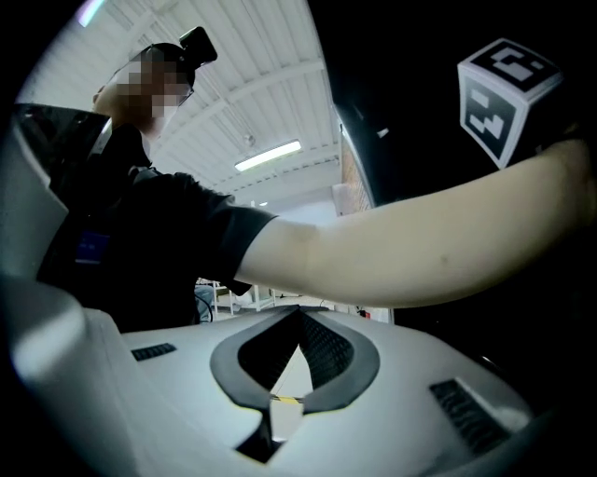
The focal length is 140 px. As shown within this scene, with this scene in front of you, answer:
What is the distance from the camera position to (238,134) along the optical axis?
1909 millimetres

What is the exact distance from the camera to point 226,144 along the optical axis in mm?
2046

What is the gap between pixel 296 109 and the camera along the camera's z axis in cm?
164.9

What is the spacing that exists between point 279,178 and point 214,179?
1520 mm

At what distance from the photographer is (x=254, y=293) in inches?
87.29

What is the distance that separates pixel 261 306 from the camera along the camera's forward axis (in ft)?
7.086

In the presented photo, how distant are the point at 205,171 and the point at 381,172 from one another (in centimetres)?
340.5

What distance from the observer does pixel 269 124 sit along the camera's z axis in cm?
184.1

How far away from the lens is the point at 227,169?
261.5cm

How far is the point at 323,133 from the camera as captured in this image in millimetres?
2108

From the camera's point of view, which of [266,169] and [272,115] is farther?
[266,169]

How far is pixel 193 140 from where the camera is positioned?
1761 mm

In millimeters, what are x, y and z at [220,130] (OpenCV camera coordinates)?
(-1250, -1678, 1759)

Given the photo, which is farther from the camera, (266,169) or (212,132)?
(266,169)

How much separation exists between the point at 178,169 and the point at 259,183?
1.849 m

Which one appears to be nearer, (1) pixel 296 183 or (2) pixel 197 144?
(2) pixel 197 144

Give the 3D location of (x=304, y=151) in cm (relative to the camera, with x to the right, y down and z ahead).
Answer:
(10.8, -163.9, 248.1)

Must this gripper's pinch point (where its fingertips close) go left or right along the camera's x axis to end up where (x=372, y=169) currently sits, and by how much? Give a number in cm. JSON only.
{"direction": "right", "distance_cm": 12.4}

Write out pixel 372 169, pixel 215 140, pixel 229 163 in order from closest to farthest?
pixel 372 169 < pixel 215 140 < pixel 229 163

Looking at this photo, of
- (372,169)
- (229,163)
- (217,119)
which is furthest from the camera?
(229,163)

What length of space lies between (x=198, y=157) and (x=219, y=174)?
62.0 cm

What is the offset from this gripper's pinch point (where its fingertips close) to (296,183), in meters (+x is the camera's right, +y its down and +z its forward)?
(-0.056, -1.215, 2.924)

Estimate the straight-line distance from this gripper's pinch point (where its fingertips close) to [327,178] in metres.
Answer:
3.111

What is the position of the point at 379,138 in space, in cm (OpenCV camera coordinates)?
(14.3, -17.4, 20.0)

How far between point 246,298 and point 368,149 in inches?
94.05

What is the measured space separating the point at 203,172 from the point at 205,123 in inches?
48.24
